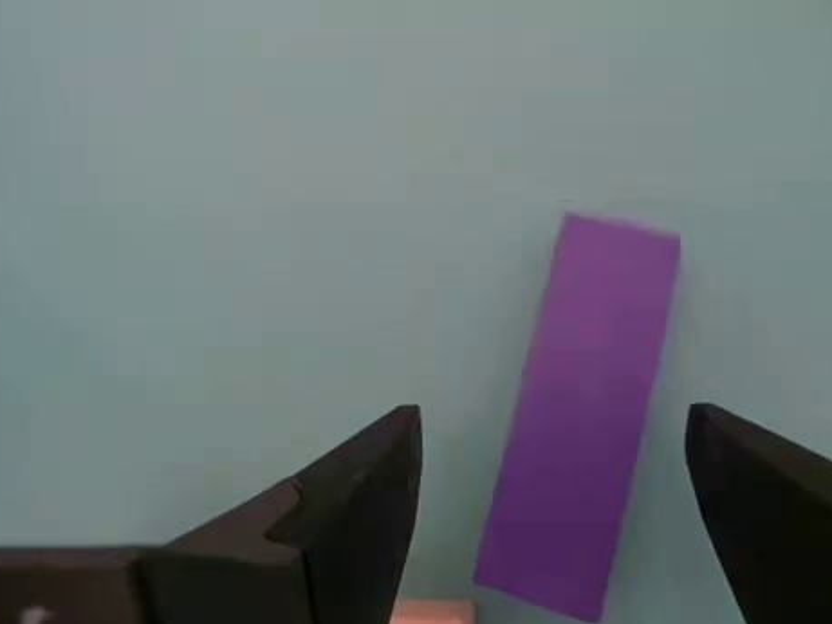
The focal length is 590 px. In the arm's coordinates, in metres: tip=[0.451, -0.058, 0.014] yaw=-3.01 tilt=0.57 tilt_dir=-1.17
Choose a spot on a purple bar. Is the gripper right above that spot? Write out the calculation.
Purple bar: at (580, 413)
Spot straight below the gripper: (553, 426)
Error right in the image ≈ 0.005 m
Error up in the image ≈ 0.002 m
Image right, in the arm's axes = (cos(yaw), sin(yaw)) = (cos(-3.01), sin(-3.01)) = (-0.991, -0.131)
Image up, in the arm's axes = (-sin(yaw), cos(yaw)) = (0.131, -0.991)
Move = error right × image right + error up × image up = 0.005 × (-0.991, -0.131) + 0.002 × (0.131, -0.991) = (-0.005, -0.003) m
New position = tip + move = (0.451, -0.058) + (-0.005, -0.003) = (0.446, -0.061) m
Length of the move = √((-0.005)² + (-0.003)²) = 0.006 m
Lined up (within 0.02 m)? 0.006 < 0.02, so yes
